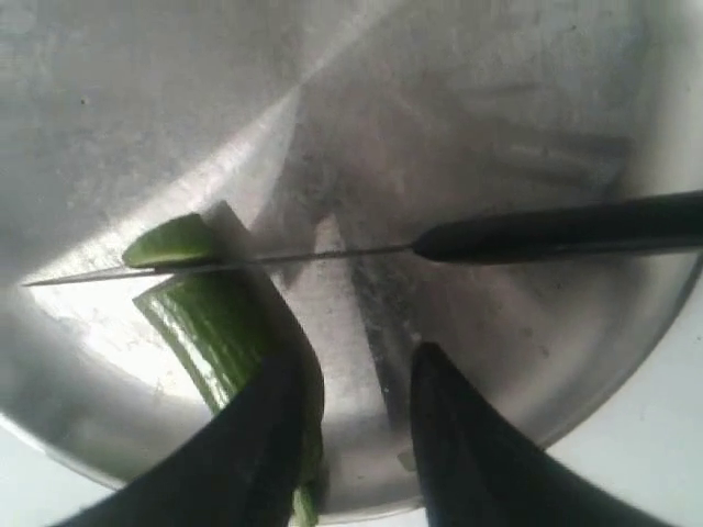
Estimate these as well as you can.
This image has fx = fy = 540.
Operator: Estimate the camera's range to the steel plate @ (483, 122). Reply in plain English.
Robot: Seen from the camera, the steel plate @ (483, 122) lies at a depth of 16.7 cm.
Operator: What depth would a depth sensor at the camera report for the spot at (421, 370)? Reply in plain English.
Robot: From the viewpoint of this photo, the spot at (421, 370) is 10.3 cm away.
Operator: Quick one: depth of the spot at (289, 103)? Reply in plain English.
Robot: By my estimate, the spot at (289, 103) is 16.5 cm from the camera.
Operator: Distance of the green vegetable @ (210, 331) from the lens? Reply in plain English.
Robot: Relative to the camera, the green vegetable @ (210, 331) sits at a depth of 12.3 cm.
